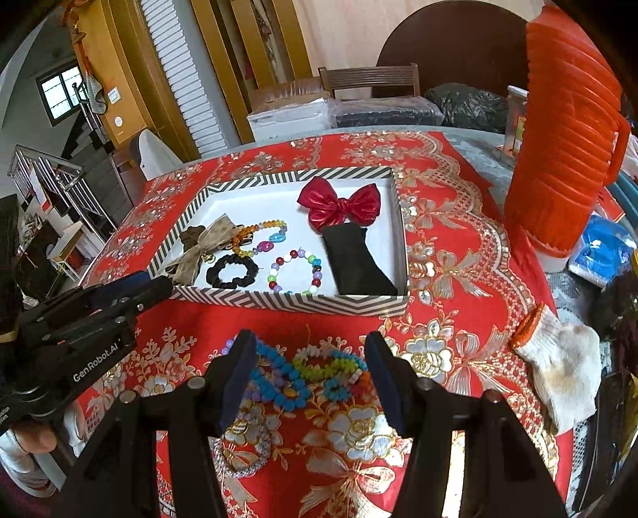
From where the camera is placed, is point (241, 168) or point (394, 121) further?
point (394, 121)

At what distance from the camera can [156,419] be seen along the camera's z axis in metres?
0.060

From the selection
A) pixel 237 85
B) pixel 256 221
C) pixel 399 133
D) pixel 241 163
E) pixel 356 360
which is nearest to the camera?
pixel 356 360

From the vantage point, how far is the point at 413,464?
4.3 centimetres

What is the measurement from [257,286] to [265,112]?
617 millimetres

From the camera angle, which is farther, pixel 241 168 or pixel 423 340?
pixel 241 168

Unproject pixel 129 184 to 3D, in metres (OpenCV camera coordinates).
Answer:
(-1.058, -0.523, 1.097)

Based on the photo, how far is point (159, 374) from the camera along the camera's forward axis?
0.225m

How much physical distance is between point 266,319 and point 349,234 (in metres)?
0.123

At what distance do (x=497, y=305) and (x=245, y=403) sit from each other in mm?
265

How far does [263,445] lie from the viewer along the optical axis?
16.4 cm

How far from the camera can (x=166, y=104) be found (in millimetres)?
873

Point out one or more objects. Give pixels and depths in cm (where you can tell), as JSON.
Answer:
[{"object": "white glove", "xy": [562, 363]}, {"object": "silvery bracelet", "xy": [243, 454]}, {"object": "striped box", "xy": [287, 300], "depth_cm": 22.3}, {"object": "orange jug", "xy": [566, 132]}]

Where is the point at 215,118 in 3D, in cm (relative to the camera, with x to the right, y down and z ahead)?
(-46.6, -77.3, 98.3)

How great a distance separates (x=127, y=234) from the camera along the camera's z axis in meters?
0.475

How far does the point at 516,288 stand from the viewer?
0.197m

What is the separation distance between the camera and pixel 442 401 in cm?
6.3

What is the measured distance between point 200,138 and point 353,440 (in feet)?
4.583
